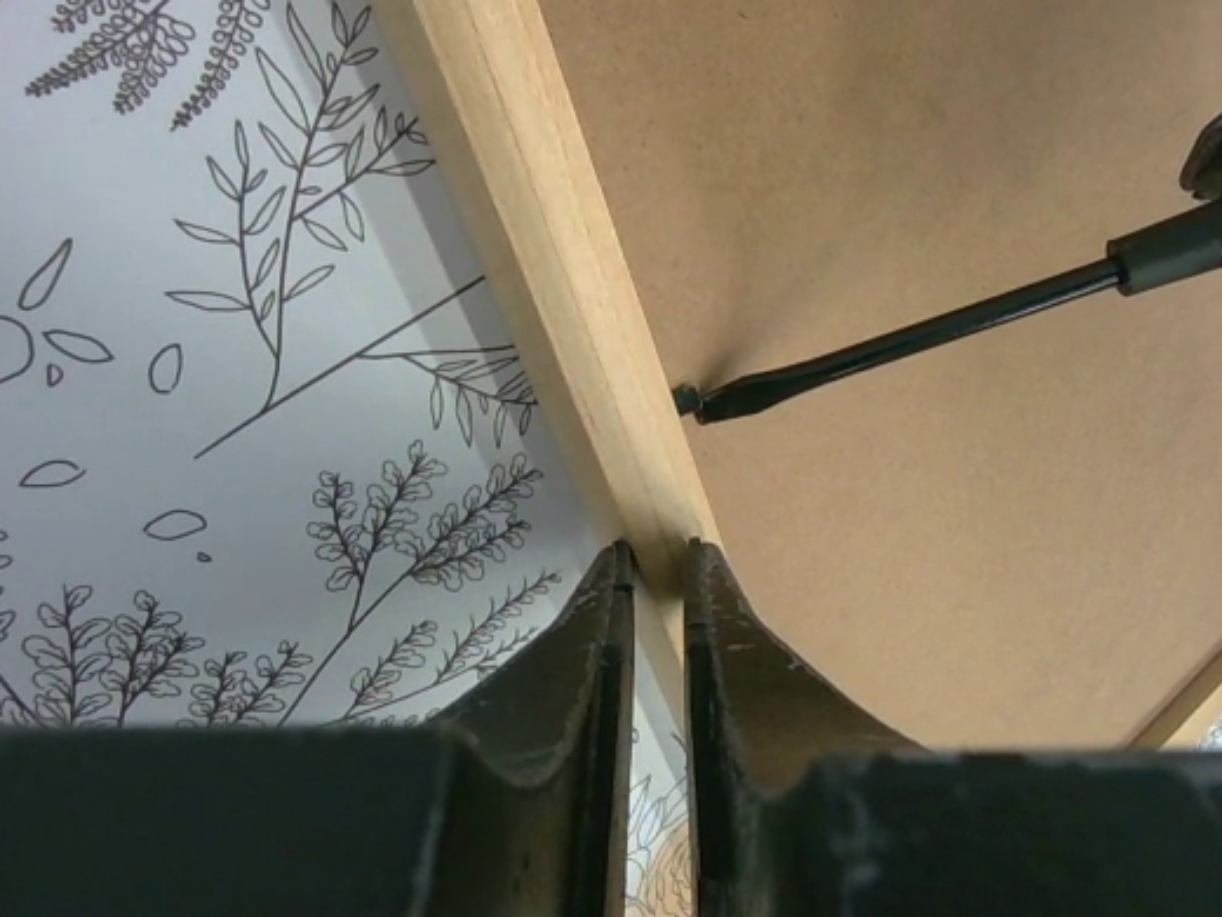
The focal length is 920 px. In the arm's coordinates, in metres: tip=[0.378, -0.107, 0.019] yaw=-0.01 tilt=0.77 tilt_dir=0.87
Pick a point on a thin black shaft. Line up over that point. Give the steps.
Thin black shaft: at (753, 393)
Where the gripper would land: (625, 549)
Error right in the picture ≈ 0.018 m
Error up in the picture ≈ 0.027 m
Picture right, in the arm's axes = (cos(yaw), sin(yaw)) = (cos(-0.01), sin(-0.01)) = (1.000, -0.010)
Picture up, in the arm's axes = (-sin(yaw), cos(yaw)) = (0.010, 1.000)
Move = error right * picture right + error up * picture up = 0.018 * (1.000, -0.010) + 0.027 * (0.010, 1.000) = (0.018, 0.027) m
Target = tip + move = (0.378, -0.107) + (0.018, 0.027) = (0.396, -0.080) m
Length of the move = sqrt(0.018^2 + 0.027^2) = 0.032 m
Lined up to begin with (within 0.02 m)? 0.032 >= 0.02, so no
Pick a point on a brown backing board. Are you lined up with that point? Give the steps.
Brown backing board: at (873, 104)
Where the gripper would land: (625, 549)
Error right in the picture ≈ 0.044 m
Error up in the picture ≈ 0.072 m
Picture right, in the arm's axes = (cos(yaw), sin(yaw)) = (cos(-0.01), sin(-0.01)) = (1.000, -0.010)
Picture up, in the arm's axes = (-sin(yaw), cos(yaw)) = (0.010, 1.000)
Move = error right * picture right + error up * picture up = 0.044 * (1.000, -0.010) + 0.072 * (0.010, 1.000) = (0.045, 0.072) m
Target = tip + move = (0.378, -0.107) + (0.045, 0.072) = (0.423, -0.035) m
Length of the move = sqrt(0.045^2 + 0.072^2) = 0.085 m
Lined up (within 0.02 m)? 0.085 >= 0.02, so no
